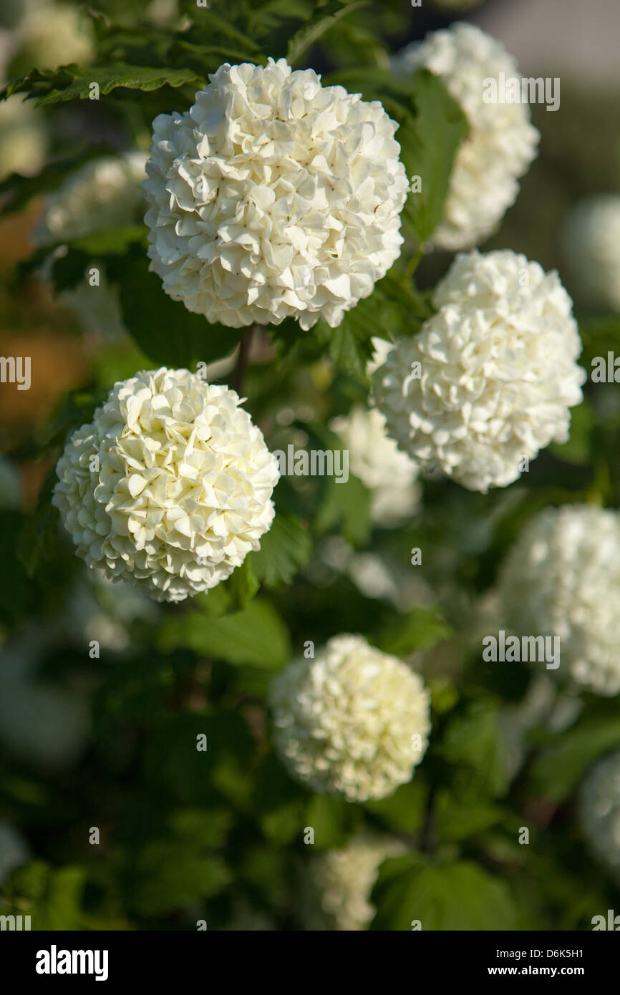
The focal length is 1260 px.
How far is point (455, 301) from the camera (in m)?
0.383
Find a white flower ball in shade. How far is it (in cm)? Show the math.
Position in the image: (273, 198)
Edge pixels: (172, 298), (375, 101)
Apparent span = √((375 - 172)² + (298 - 101)²) = 283 px
True span ≈ 7.2 cm
Depth = focal length · true span / apparent span = 1260 · 7.2 / 283 = 32.1 cm
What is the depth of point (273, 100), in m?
0.321
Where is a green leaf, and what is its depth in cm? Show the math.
Position in the image: (430, 150)
Edge pixels: (422, 244), (434, 76)
Apparent span = √((434 - 422)² + (244 - 76)²) = 168 px
True span ≈ 5.4 cm
Depth = focal length · true span / apparent span = 1260 · 5.4 / 168 = 40.5 cm
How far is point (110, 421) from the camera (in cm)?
33.6
